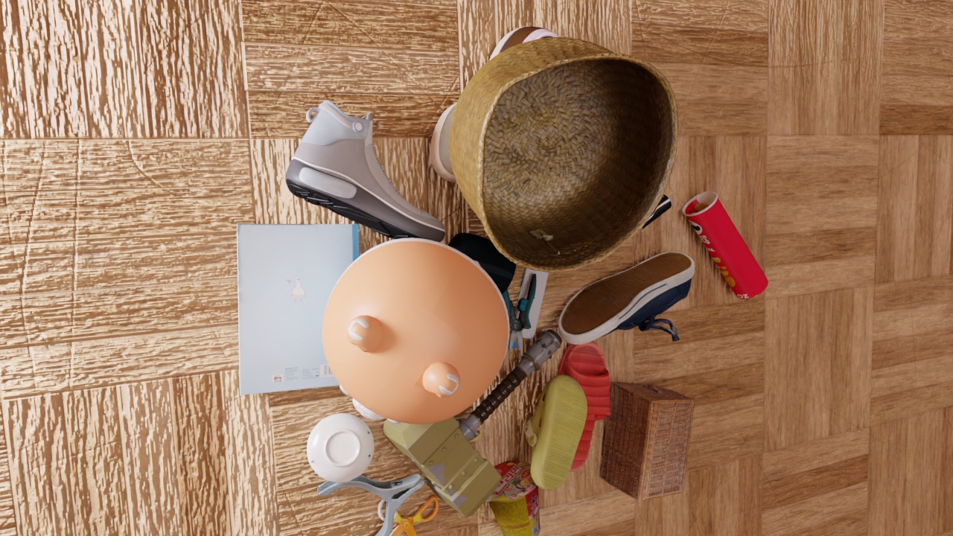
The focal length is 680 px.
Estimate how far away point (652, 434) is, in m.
1.20
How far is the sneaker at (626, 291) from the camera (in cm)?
123.3
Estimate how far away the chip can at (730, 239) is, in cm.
131.6
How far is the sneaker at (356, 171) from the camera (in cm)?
102.5
